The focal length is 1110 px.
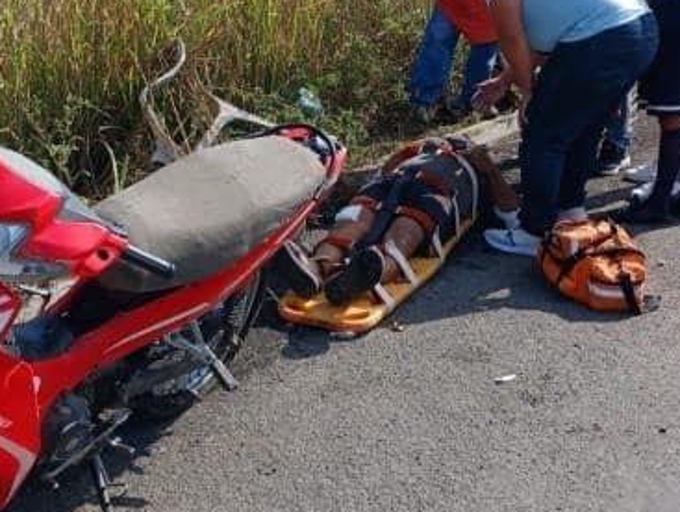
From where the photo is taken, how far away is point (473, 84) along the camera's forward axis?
6.65 metres

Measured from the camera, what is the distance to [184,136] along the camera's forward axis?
18.7 feet

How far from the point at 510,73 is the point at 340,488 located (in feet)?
6.78

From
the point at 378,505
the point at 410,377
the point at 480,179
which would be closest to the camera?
the point at 378,505

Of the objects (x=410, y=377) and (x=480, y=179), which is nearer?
(x=410, y=377)

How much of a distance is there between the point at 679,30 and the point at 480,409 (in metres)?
2.48

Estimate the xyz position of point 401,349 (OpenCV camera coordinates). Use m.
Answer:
(0.23, 0.34, 4.15)

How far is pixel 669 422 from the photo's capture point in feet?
12.1

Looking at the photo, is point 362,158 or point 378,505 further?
point 362,158

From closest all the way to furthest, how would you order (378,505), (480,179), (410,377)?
(378,505), (410,377), (480,179)

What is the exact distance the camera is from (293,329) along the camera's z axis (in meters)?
4.29

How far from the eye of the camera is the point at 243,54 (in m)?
6.22

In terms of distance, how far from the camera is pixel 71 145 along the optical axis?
496 centimetres

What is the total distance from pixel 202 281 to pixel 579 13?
2.14m

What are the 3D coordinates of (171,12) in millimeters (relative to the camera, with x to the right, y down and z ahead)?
(-885, -1278, 5740)

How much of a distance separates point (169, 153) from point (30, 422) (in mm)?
1687

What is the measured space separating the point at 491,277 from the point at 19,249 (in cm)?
270

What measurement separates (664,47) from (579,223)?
1.20 m

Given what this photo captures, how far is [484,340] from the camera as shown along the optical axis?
13.9 feet

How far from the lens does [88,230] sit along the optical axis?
2575mm

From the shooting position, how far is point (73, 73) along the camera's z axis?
5.34 m

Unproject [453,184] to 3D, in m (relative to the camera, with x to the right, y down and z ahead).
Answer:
(0.50, -0.32, 4.90)

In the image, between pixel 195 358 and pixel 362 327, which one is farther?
pixel 362 327
